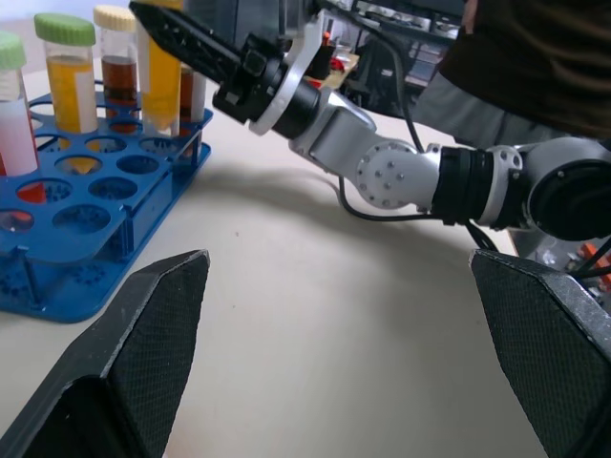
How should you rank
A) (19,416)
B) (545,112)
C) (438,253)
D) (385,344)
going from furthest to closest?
(545,112)
(438,253)
(385,344)
(19,416)

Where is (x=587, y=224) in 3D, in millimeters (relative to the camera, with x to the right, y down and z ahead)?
(192, -4, 252)

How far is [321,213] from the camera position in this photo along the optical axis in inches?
13.47

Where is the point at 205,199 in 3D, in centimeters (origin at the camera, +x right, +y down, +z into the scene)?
(-8.6, -2.6, 32.2)

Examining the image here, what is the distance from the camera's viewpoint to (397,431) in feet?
0.616

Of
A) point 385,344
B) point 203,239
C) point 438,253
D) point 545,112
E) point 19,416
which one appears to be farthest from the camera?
point 545,112

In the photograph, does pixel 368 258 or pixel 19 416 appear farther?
pixel 368 258

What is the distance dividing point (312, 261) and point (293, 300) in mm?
45

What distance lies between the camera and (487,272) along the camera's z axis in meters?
0.093

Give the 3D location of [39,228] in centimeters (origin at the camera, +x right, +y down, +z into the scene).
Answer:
(-13.8, -0.1, 19.2)

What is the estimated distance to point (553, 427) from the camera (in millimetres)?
67

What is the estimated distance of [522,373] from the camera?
0.077 metres

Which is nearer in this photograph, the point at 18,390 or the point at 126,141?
the point at 18,390

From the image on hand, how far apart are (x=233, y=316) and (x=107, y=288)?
0.075 meters

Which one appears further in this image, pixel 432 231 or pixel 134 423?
pixel 432 231

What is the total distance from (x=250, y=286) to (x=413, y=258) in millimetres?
145

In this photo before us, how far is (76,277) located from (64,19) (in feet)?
0.567

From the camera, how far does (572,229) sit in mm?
256

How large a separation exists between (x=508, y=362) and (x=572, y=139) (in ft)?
0.868

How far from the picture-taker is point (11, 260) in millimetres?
196

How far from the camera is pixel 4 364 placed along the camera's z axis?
0.175 m

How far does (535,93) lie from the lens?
0.931 metres

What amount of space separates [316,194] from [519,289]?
0.295 meters
